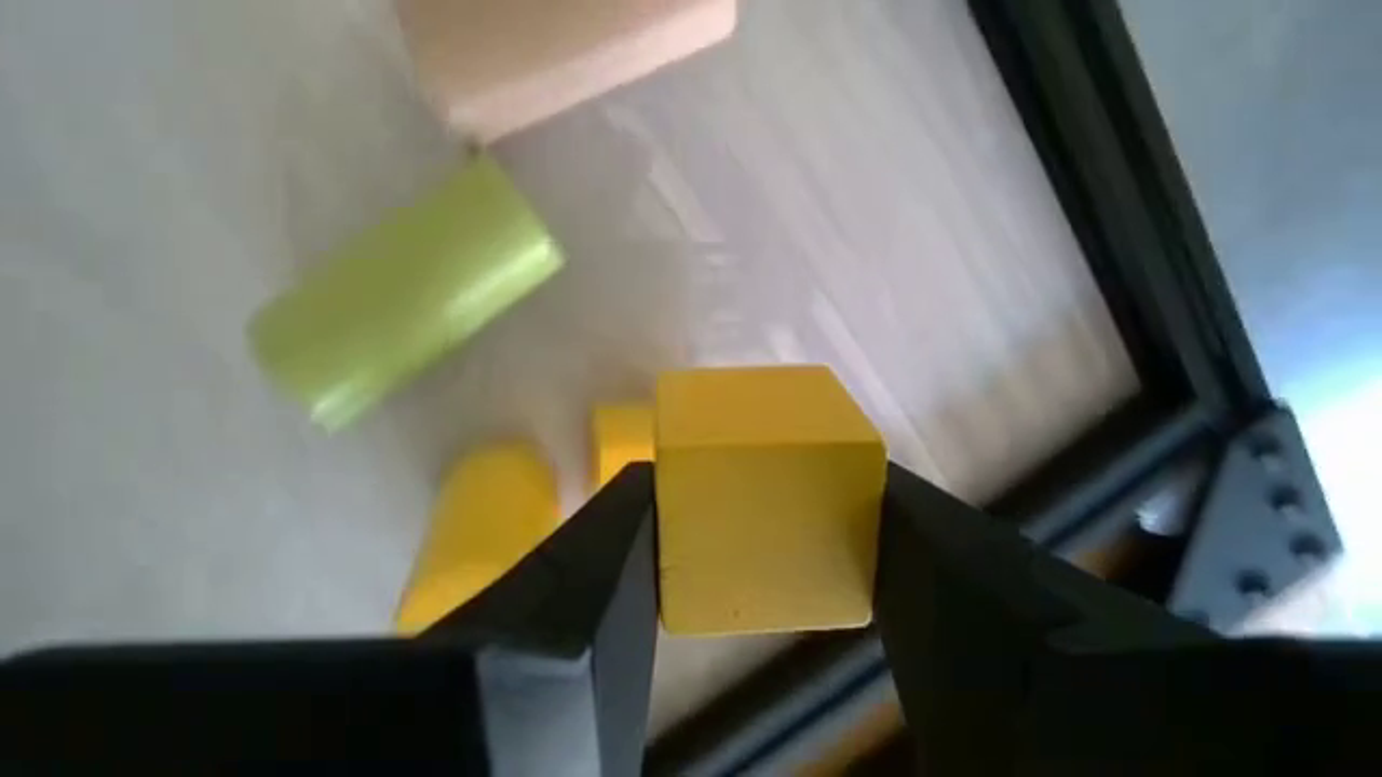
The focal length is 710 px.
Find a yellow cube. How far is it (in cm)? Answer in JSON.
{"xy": [761, 525], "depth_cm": 9.5}
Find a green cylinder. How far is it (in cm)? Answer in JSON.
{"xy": [407, 292], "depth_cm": 14.1}
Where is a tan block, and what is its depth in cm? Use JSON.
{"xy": [566, 50], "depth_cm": 13.5}
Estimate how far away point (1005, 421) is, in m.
0.205
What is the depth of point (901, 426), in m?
0.200
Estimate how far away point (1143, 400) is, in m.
0.207
